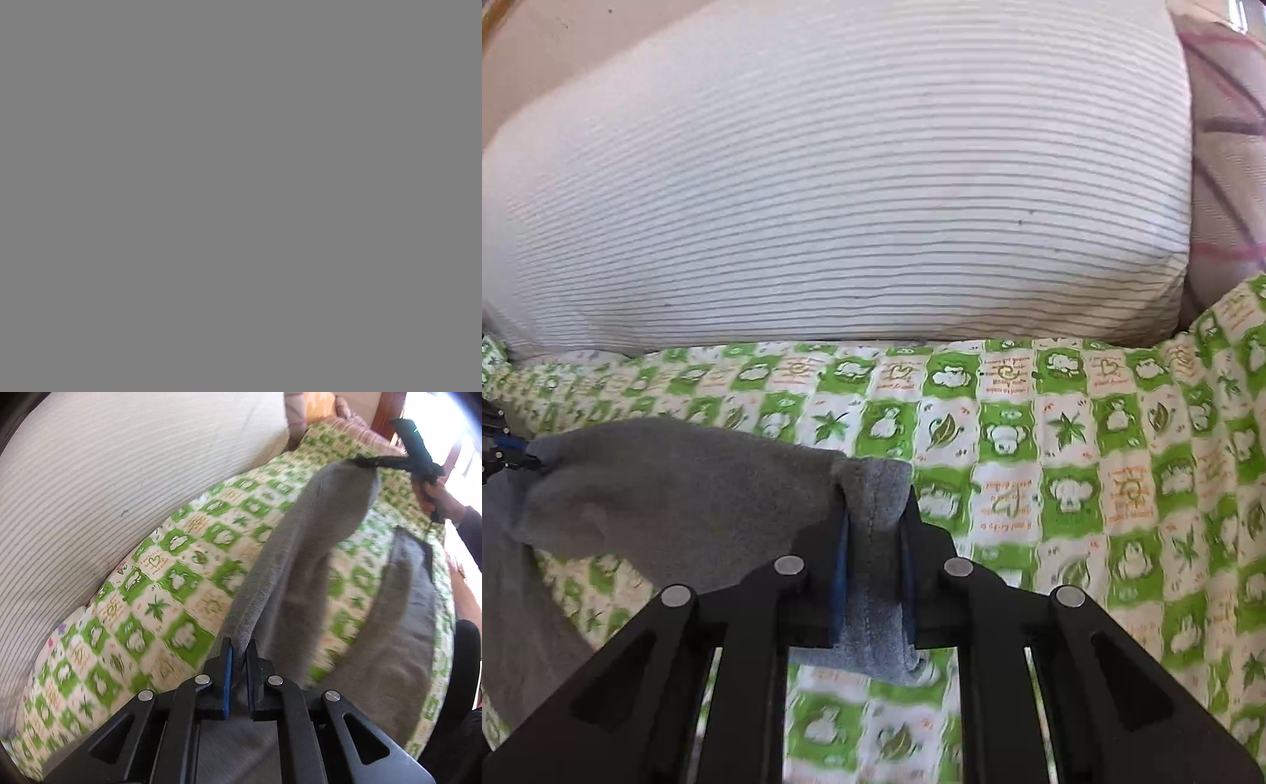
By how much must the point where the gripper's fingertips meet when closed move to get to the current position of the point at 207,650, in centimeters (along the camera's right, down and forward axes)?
(-3.0, 1.7, 3.7)

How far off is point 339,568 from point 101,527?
0.330 metres

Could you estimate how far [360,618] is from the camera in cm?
18.1

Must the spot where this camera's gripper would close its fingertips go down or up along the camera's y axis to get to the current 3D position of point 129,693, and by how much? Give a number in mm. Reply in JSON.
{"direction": "down", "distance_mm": 67}

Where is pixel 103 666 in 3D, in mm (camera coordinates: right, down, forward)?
(-151, 79, 154)

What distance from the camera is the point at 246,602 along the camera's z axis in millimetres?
131

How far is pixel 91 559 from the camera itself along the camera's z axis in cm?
20.2

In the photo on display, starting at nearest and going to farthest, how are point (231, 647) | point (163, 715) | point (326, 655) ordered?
point (163, 715) < point (231, 647) < point (326, 655)

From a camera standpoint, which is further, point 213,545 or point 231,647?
point 213,545

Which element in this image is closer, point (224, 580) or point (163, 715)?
point (163, 715)

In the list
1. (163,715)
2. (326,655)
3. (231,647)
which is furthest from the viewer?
(326,655)

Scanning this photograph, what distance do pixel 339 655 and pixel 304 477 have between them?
33.3 centimetres

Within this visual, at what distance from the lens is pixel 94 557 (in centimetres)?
20.6

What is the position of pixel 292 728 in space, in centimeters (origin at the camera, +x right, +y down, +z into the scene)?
(1.8, 4.5, 4.9)

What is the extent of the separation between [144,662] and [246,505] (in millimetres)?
238

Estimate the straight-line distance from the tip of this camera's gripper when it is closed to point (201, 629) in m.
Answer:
0.058

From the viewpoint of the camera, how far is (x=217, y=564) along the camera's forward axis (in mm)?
202

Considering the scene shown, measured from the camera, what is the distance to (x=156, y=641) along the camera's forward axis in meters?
0.166

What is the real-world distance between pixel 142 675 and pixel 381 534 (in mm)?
421

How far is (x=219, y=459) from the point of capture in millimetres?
290

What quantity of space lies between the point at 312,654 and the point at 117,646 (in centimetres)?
20.2

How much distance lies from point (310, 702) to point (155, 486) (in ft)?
1.033

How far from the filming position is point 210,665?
0.092 meters

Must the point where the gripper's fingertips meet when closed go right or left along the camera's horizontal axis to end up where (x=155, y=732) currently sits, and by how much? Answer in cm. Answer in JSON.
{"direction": "left", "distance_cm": 3.3}

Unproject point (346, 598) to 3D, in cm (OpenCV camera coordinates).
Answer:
(12.8, 0.3, 19.5)

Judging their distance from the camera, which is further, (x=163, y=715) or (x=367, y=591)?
(x=367, y=591)

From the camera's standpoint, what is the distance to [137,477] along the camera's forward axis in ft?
0.648
